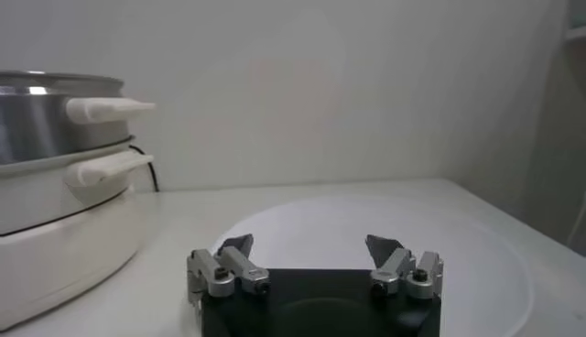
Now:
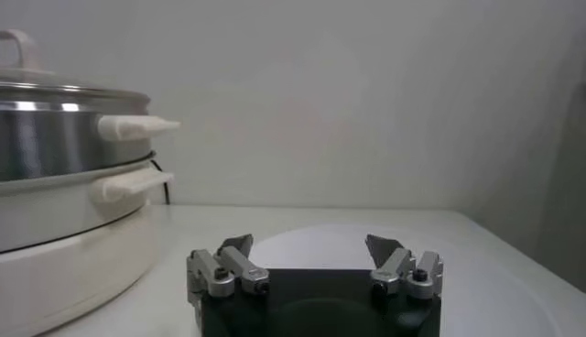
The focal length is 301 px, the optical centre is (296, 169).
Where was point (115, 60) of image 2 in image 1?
[90, 47]
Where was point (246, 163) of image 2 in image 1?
[233, 145]
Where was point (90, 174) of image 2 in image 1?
[64, 158]
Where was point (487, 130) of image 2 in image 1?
[472, 98]
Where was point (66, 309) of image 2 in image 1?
[52, 294]
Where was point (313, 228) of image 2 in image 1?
[300, 204]
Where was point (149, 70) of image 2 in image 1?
[126, 55]
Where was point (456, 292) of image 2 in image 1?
[440, 255]
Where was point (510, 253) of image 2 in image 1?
[495, 217]
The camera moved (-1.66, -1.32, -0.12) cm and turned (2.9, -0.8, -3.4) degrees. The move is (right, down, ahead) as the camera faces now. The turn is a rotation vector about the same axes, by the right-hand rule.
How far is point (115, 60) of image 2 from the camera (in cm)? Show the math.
Same point in image 1: (90, 47)
Lens distortion: small
With the camera's turn undone = (90, 47) rotated by (-2.9, 0.8, 3.4) degrees = (107, 54)
Parallax in x = 107 - 115 = -8 px, too small to triangulate
Depth by eye: about 62.4 cm
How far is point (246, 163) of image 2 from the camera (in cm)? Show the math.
Same point in image 1: (233, 145)
Lens distortion: small
With the camera's turn undone = (233, 145) rotated by (-2.9, 0.8, 3.4) degrees = (239, 157)
Parallax in x = 239 - 246 = -7 px, too small to triangulate
Depth by eye: about 64.9 cm
